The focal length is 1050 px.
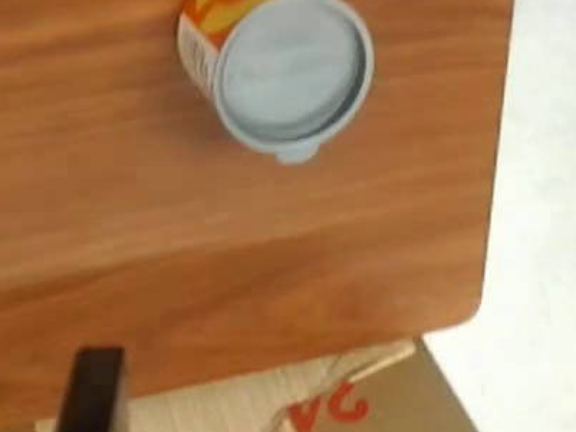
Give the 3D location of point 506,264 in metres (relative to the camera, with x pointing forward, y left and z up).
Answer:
(1.575, -0.321, -0.074)

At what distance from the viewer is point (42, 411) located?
0.502m

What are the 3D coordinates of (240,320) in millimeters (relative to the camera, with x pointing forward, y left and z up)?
(515, 24, -52)

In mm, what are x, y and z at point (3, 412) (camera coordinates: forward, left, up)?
(495, 137, -95)

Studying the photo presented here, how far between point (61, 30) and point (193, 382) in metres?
0.192

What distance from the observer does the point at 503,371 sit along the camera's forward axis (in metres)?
1.677

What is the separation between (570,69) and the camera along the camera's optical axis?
57.13 inches

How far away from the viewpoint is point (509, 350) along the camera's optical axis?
1.659 metres

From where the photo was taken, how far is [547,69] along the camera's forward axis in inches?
56.68

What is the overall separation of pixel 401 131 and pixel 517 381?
127.6cm

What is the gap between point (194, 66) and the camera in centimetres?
42.3

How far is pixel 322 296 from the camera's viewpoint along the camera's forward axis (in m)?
0.524

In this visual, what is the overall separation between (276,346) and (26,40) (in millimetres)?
201

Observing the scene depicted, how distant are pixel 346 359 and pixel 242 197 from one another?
0.135m

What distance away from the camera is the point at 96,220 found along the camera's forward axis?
0.464m

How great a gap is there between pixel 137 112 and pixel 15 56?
0.186 feet

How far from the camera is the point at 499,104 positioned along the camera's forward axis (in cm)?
51.0

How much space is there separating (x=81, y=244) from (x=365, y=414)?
182 mm
